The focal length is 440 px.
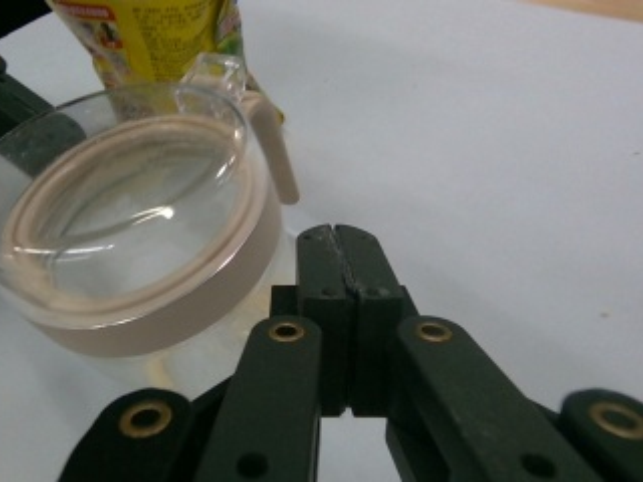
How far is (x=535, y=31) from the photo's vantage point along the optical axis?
1.033ft

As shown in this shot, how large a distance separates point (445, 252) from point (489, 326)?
4.1cm

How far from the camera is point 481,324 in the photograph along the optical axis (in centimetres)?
18.5

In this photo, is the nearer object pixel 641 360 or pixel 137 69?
pixel 641 360

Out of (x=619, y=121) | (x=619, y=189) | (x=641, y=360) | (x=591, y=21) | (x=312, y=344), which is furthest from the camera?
(x=591, y=21)

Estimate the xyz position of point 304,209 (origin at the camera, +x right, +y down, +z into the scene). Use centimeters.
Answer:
(-1.0, -1.7, 23.7)

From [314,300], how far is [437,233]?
0.493ft

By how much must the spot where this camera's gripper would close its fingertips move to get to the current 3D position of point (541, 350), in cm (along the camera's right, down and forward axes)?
(8.3, 3.7, 6.3)

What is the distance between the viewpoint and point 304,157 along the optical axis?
26.3 cm

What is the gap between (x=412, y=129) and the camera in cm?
26.6

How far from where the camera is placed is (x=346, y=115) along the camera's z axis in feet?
0.93

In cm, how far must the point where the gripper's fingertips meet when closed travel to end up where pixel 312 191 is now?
13.6

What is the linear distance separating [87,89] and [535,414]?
15.35 inches

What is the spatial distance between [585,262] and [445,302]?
0.212 ft

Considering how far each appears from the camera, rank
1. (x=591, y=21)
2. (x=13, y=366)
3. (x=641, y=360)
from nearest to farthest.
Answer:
(x=641, y=360) → (x=13, y=366) → (x=591, y=21)

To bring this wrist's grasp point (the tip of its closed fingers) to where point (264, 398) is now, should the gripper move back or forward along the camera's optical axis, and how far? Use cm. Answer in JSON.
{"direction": "back", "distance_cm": 5.6}

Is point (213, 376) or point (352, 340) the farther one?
point (213, 376)

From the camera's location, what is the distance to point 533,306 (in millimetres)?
187

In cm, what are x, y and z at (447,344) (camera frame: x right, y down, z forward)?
(2.0, 1.6, 7.0)

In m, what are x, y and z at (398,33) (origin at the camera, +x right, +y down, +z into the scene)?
(0.059, -0.160, 0.337)

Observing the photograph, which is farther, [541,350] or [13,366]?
[13,366]

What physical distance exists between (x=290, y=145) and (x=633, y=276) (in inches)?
7.38

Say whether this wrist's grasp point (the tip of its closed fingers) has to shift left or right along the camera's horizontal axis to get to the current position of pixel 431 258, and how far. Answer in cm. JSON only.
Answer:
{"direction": "right", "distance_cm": 4.8}

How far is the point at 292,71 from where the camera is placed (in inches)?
12.69

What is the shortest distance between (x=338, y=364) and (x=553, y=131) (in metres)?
0.23

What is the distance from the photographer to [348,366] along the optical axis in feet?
0.27

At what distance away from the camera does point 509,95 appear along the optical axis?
0.27 m
